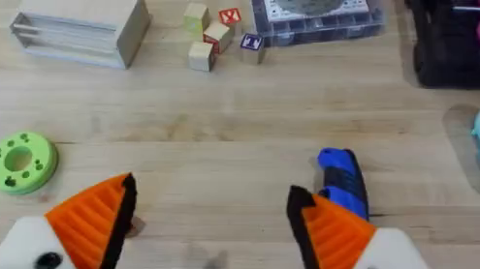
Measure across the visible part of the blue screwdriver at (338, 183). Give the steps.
Real size ≈ 4.5 cm
Edges: (322, 184), (363, 183)
Apparent size = √((363 − 322)² + (184 − 183)²) = 41 px
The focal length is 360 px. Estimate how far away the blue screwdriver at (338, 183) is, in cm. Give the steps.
Distance = focal length × real size / apparent size = 360 × 4.5 / 41 = 39.5 cm
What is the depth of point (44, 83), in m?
0.547
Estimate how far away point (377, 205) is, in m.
0.426
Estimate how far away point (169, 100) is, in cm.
51.6
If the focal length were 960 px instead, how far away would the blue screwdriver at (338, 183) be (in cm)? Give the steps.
Distance = focal length × real size / apparent size = 960 × 4.5 / 41 = 105.4 cm
